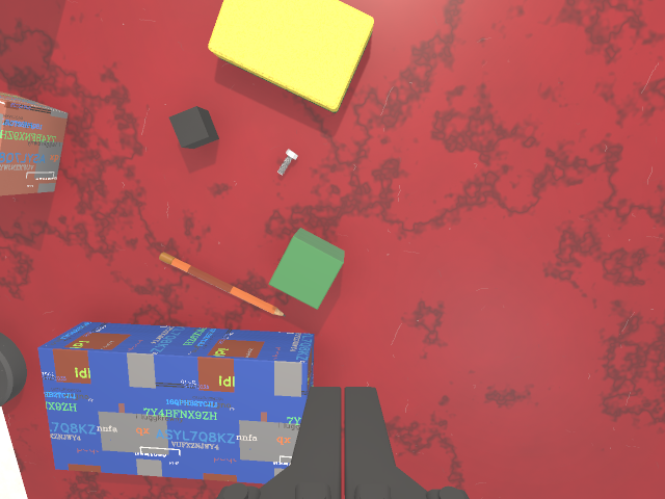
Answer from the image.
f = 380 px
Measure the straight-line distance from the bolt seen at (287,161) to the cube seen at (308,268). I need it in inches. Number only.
3.9
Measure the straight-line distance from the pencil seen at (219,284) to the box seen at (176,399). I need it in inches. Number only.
4.3
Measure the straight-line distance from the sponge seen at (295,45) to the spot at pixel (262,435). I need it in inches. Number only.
13.0
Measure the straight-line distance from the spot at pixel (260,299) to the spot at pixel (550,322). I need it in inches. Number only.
11.1
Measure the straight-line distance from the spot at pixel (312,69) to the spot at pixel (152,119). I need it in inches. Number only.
6.1
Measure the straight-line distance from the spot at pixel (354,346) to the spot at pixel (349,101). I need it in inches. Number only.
9.1
